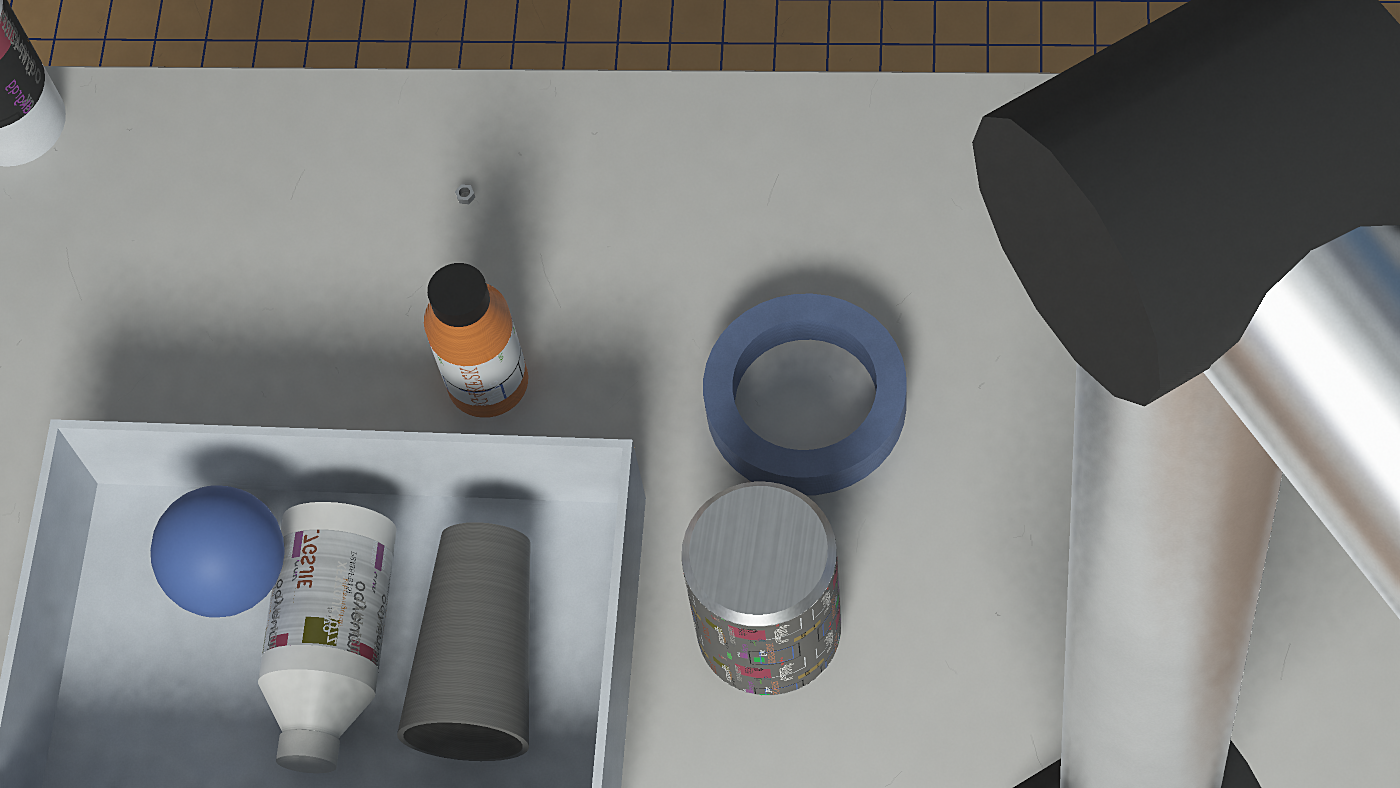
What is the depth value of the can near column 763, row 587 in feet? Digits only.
4.0
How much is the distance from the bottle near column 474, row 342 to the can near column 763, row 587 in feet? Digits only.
0.7
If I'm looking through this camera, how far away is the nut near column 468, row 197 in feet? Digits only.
4.7
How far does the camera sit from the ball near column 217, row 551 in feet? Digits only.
4.1
